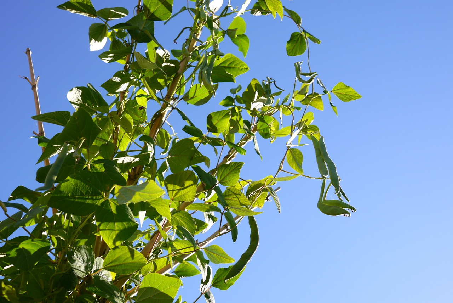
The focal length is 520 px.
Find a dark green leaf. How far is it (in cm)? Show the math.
Location: (80, 129)
Edges: (58, 136), (95, 124)
Size in the image = √((95 - 58)² + (136 - 124)²) = 39 px
Real size ≈ 7.4 cm
Depth = focal length × real size / size in the image = 520 × 7.4 / 39 = 98.7 cm
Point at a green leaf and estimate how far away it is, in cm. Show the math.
Location: (78, 194)
Edges: (50, 206), (101, 183)
Size in the image = √((101 - 50)² + (206 - 183)²) = 56 px
Real size ≈ 9.8 cm
Depth = focal length × real size / size in the image = 520 × 9.8 / 56 = 91.0 cm
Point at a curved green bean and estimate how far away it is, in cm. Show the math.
Location: (247, 252)
Edges: (225, 282), (256, 220)
Size in the image = √((256 - 225)² + (282 - 220)²) = 69 px
Real size ≈ 14.6 cm
Depth = focal length × real size / size in the image = 520 × 14.6 / 69 = 110.0 cm
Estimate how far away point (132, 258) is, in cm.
99.7
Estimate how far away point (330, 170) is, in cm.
108.8
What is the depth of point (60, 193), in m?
0.902
